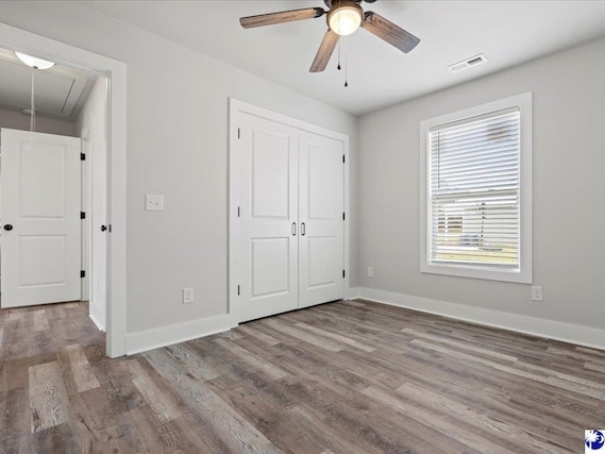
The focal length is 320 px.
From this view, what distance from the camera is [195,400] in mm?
1805

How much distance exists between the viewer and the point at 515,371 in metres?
2.09

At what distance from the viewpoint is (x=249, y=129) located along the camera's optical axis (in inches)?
130

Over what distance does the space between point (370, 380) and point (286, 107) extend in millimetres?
2881

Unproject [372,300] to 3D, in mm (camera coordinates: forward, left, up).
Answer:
(4221, -942, -977)

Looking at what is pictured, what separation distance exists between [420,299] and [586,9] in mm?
2894

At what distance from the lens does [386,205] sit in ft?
13.4

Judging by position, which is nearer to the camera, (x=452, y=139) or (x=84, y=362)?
(x=84, y=362)

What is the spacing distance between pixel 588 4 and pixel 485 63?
2.73ft

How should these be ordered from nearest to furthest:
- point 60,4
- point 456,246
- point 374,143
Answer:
point 60,4
point 456,246
point 374,143

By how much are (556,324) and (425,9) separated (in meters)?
2.79

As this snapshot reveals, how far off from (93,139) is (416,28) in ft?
11.7

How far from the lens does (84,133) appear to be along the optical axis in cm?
417

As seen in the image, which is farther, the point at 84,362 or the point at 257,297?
the point at 257,297

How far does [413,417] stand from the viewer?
1.60 meters

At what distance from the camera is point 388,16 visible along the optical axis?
2326mm

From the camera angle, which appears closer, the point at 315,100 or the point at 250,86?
the point at 250,86

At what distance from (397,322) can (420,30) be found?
8.64 feet

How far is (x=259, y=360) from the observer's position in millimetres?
2328

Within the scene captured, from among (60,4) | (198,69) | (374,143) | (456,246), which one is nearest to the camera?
(60,4)

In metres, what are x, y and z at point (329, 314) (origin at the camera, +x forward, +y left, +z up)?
(3.60, -0.31, -0.98)

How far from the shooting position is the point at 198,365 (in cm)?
227

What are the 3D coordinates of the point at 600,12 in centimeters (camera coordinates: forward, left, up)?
(218, -212, 152)
